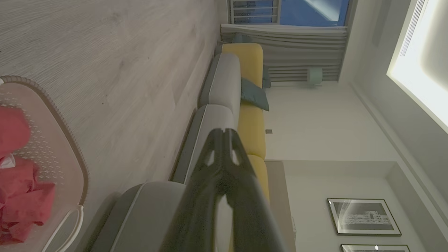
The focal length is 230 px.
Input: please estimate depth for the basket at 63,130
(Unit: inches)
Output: Estimated at 17.6 inches.
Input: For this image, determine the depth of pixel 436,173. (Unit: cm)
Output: Estimated at 268.3 centimeters.
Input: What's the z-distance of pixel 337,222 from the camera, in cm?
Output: 261.2 centimeters from the camera.
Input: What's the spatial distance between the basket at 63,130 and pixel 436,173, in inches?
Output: My estimate is 144.6 inches.
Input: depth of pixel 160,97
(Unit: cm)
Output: Maybe 130.9 centimeters.
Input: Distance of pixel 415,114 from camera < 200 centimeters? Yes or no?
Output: No.
